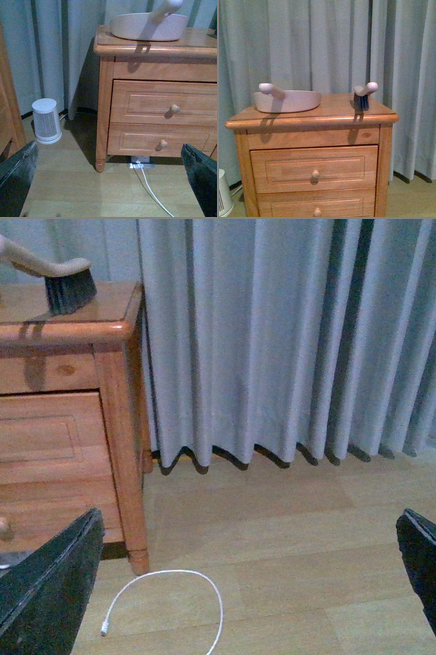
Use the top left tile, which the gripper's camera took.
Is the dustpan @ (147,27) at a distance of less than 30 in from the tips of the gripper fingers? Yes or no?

yes

